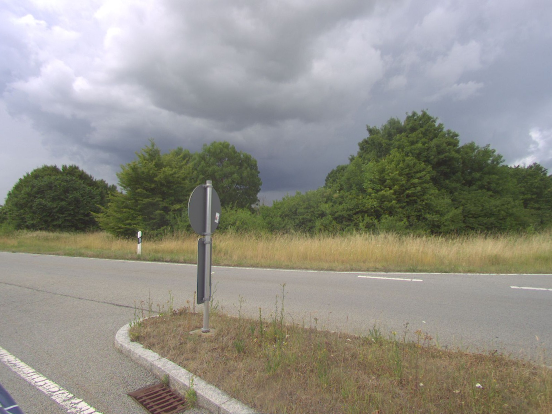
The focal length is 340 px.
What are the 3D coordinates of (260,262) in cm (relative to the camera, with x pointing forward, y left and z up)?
(1240, 57, -194)

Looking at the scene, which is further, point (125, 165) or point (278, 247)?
point (125, 165)

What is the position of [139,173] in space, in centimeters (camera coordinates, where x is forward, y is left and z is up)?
(2151, 873, 206)

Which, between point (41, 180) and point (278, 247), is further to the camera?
point (41, 180)

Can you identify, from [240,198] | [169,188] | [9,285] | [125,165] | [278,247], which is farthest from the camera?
[240,198]

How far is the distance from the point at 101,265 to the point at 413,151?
2236 cm

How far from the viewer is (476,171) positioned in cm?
2772

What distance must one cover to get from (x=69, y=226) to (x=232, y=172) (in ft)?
59.2

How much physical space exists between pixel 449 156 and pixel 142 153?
70.5ft

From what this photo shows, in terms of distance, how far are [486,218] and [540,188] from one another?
11.5 metres

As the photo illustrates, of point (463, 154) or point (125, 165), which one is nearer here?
point (125, 165)

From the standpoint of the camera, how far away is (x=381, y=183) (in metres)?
25.0

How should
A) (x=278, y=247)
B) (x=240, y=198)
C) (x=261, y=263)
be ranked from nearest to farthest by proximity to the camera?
(x=261, y=263), (x=278, y=247), (x=240, y=198)

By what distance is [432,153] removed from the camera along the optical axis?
83.5ft

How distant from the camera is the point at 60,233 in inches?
1261

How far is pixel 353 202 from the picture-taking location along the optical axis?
23.7 metres

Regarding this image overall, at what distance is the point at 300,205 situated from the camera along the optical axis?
24.3m

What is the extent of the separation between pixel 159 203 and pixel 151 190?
1851 millimetres

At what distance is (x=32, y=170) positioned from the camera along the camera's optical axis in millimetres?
41749

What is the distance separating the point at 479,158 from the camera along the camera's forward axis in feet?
89.1

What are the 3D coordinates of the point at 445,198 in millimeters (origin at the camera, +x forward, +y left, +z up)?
(25167, -12006, 594)

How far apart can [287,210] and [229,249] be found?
9.10m

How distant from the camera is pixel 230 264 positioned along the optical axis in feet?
37.2
